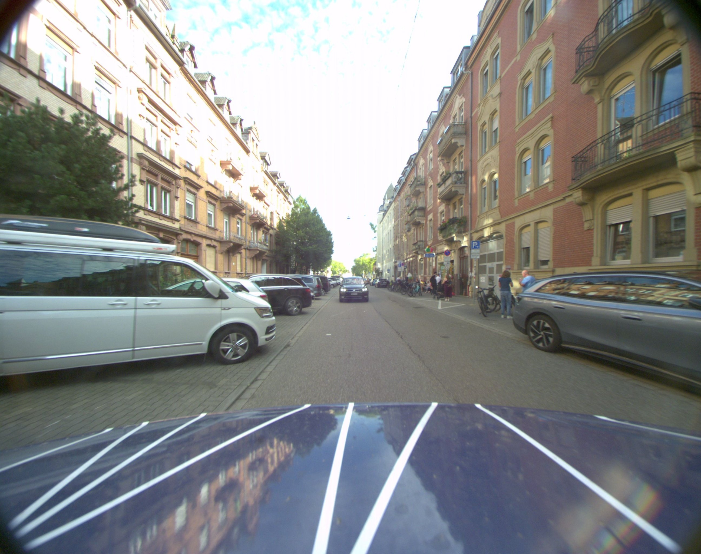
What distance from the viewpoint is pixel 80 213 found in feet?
23.0

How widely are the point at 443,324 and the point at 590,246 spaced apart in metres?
5.52

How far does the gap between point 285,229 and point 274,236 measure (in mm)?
3559

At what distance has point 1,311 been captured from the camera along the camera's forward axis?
2889mm

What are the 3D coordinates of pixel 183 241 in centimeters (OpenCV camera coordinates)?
(-1222, -277, 1788)

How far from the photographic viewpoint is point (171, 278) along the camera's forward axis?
13.1ft

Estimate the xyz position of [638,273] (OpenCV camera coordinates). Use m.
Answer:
(7.92, -0.16, 6.79)

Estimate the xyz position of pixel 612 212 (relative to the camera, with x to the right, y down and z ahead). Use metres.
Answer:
(8.19, -2.12, 7.74)

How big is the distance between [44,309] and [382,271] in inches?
2546

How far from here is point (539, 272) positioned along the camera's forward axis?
35.7 feet

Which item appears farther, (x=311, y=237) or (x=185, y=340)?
(x=311, y=237)

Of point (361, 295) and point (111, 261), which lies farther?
point (361, 295)

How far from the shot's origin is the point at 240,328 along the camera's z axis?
4353 millimetres

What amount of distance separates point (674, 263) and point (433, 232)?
60.9 ft

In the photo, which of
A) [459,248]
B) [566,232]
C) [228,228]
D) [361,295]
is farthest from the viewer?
[228,228]

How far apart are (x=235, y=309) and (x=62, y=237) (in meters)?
2.50

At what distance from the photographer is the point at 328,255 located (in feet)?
126

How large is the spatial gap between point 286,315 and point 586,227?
36.5 feet

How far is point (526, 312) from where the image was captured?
5.06 metres

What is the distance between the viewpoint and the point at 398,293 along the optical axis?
81.1 ft

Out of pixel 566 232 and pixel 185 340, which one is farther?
pixel 566 232

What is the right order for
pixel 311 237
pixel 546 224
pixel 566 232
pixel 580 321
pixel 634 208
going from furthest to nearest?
1. pixel 311 237
2. pixel 546 224
3. pixel 566 232
4. pixel 634 208
5. pixel 580 321

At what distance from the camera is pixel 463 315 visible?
10113mm
